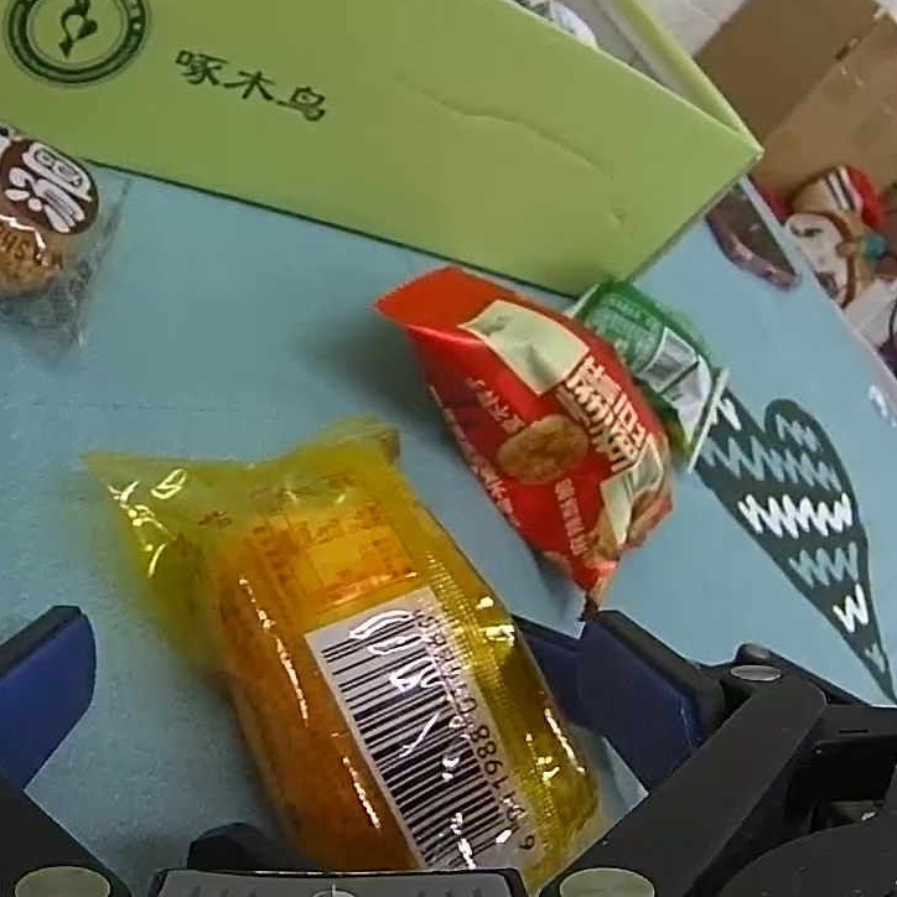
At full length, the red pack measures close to 0.090 meters.
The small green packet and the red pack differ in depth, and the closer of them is the red pack.
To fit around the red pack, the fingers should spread 0.050 meters.
